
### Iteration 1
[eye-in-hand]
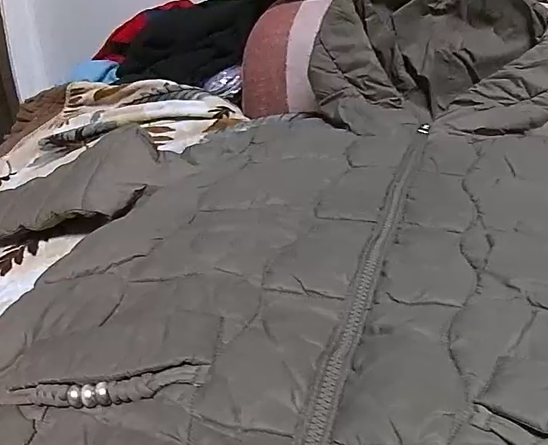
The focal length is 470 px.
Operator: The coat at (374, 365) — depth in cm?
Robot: 19.8 cm
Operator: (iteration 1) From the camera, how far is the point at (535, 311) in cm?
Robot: 21.4 cm
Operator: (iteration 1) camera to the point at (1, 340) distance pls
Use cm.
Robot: 27.6 cm

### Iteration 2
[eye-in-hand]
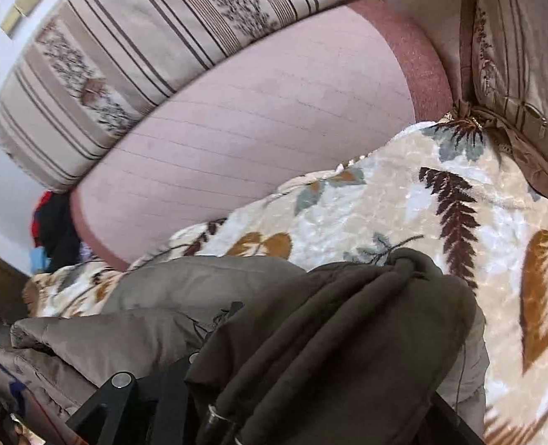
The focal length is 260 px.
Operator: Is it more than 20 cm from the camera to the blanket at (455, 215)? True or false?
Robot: True
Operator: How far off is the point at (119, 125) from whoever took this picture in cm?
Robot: 36.0 cm
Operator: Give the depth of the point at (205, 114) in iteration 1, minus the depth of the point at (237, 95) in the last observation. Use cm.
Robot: 38.8 cm
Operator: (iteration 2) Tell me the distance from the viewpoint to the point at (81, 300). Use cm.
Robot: 46.9 cm

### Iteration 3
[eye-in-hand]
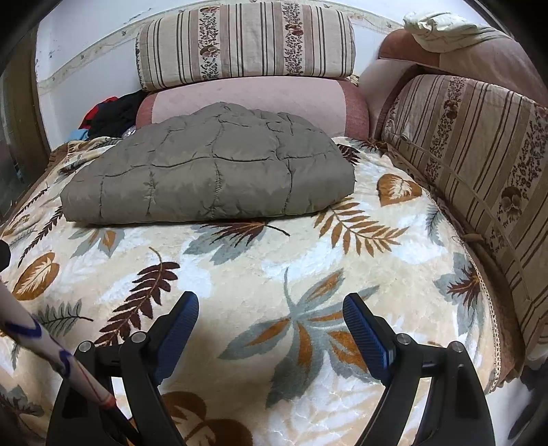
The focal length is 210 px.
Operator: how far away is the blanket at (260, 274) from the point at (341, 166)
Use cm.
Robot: 18.9 cm
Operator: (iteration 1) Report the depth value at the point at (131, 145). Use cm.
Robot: 47.2 cm
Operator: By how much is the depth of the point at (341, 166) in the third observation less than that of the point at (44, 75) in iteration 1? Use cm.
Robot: 98.8 cm
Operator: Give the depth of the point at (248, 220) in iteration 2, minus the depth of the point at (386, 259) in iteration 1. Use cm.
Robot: 11.2 cm
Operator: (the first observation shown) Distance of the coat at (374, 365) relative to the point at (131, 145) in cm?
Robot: 36.8 cm
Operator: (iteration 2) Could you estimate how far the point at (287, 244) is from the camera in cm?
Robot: 32.4 cm
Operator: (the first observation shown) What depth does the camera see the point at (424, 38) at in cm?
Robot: 53.8 cm
